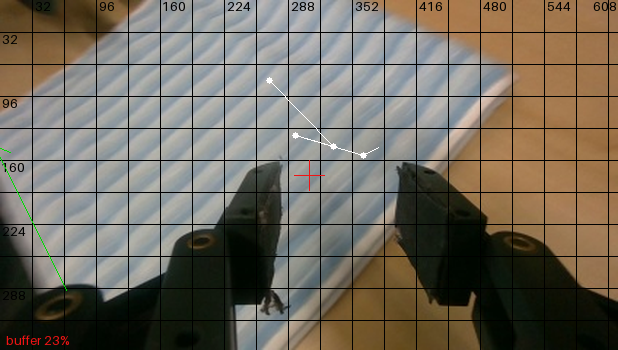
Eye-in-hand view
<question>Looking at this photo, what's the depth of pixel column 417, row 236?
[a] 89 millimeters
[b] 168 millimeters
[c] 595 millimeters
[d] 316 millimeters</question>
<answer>[a] 89 millimeters</answer>
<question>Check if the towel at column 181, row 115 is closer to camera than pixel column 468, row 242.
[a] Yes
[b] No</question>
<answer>[b] No</answer>
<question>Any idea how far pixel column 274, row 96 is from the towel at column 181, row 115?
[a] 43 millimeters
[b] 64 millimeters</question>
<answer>[b] 64 millimeters</answer>
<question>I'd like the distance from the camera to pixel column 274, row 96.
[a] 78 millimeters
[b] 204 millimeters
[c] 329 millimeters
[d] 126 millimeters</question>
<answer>[b] 204 millimeters</answer>
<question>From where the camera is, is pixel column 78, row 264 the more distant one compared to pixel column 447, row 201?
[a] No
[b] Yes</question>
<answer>[b] Yes</answer>
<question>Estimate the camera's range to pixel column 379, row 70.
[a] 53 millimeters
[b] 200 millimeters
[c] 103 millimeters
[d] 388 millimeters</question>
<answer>[b] 200 millimeters</answer>
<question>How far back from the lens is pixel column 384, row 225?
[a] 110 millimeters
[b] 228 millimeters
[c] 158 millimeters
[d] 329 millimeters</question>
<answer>[c] 158 millimeters</answer>
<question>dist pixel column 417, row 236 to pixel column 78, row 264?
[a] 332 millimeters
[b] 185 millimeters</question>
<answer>[b] 185 millimeters</answer>
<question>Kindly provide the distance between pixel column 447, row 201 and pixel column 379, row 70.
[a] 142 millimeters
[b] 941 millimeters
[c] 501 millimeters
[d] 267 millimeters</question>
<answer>[a] 142 millimeters</answer>
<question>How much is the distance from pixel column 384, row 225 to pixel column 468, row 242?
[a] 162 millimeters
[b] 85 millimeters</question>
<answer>[b] 85 millimeters</answer>
